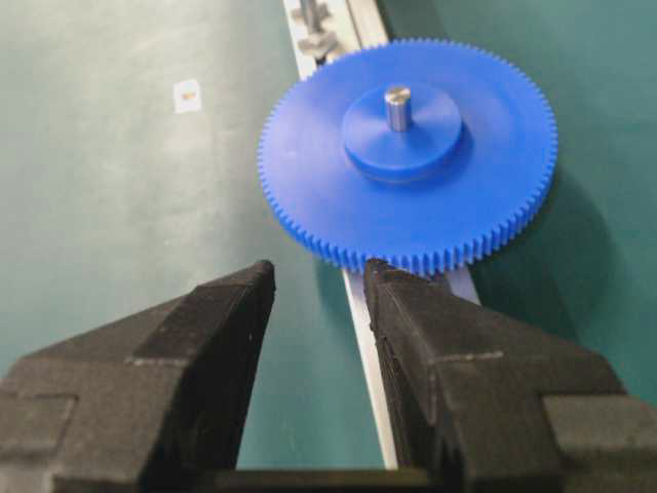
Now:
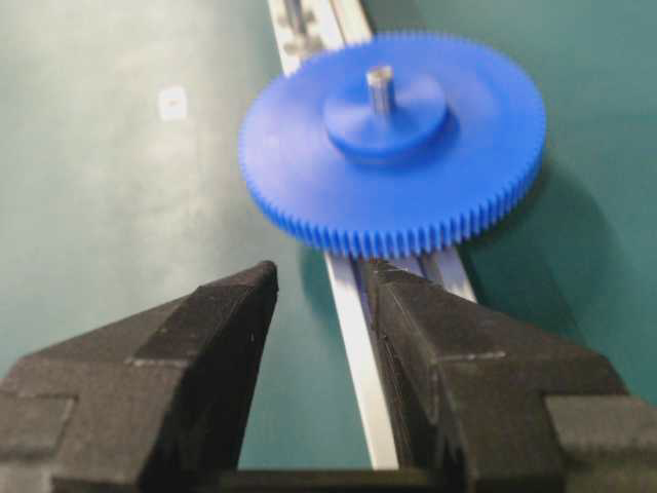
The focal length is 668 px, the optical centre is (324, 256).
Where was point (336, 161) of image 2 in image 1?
[352, 176]
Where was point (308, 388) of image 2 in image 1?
[324, 396]
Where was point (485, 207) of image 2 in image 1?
[497, 232]
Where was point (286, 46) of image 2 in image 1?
[301, 43]
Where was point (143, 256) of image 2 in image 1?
[163, 257]
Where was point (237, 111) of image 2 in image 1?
[252, 107]
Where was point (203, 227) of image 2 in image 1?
[221, 229]
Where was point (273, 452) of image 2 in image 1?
[292, 457]
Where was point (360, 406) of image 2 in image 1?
[374, 417]
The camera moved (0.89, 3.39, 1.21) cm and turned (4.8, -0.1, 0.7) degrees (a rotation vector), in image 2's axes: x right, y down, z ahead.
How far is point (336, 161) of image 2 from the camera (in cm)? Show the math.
Same point in image 1: (352, 176)
Lens distortion: small
Corrected for the turn = (352, 176) rotated by (-4.8, 0.1, -0.7) degrees = (352, 232)
Disparity in y = 232 - 161 = 71 px
Pixels from centre = 232 - 256 = -24 px
Depth = (focal length · move down - pixels from centre · move ahead) / disparity = (668 · 3.39 - (-24) · 1.21) / 71 = (2264.52 - (-29.04)) / 71 = 2293.56 / 71 = 32.3 cm
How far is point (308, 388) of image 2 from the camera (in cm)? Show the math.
Same point in image 1: (324, 396)
Lens distortion: small
Corrected for the turn = (324, 396) rotated by (-4.8, 0.1, -0.7) degrees = (327, 456)
Disparity in y = 456 - 388 = 68 px
Pixels from centre = 456 - 256 = 200 px
Depth = (focal length · move down - pixels from centre · move ahead) / disparity = (668 · 3.39 - 200 · 1.21) / 68 = (2264.52 - 242) / 68 = 2022.52 / 68 = 29.7 cm
